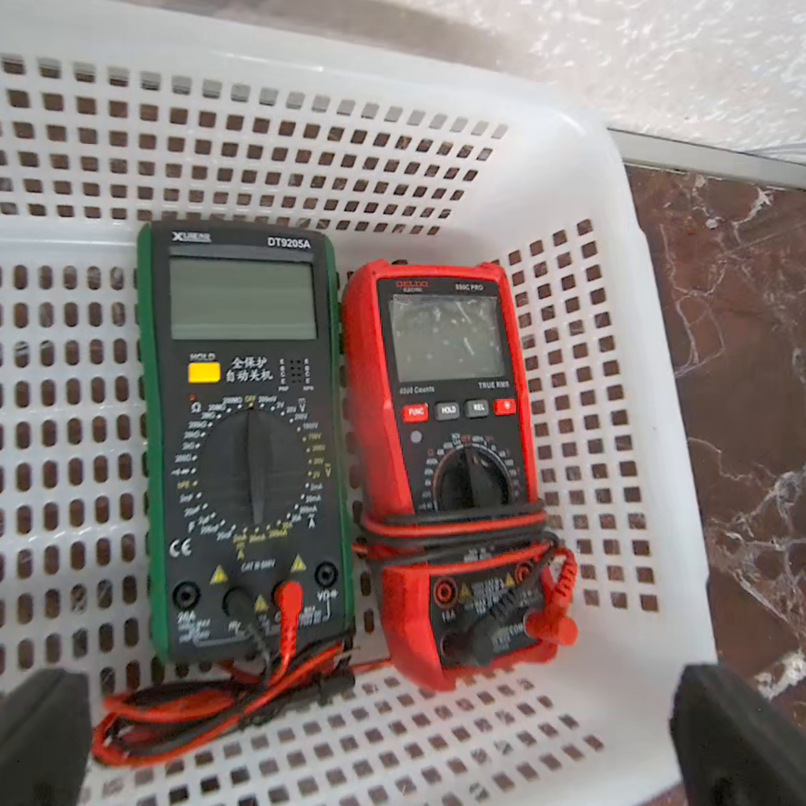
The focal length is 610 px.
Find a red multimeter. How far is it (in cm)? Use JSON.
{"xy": [465, 550], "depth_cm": 25.2}
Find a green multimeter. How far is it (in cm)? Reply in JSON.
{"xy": [240, 311], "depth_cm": 26.8}
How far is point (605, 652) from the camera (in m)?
0.267
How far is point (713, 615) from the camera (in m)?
0.386
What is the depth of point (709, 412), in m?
0.420
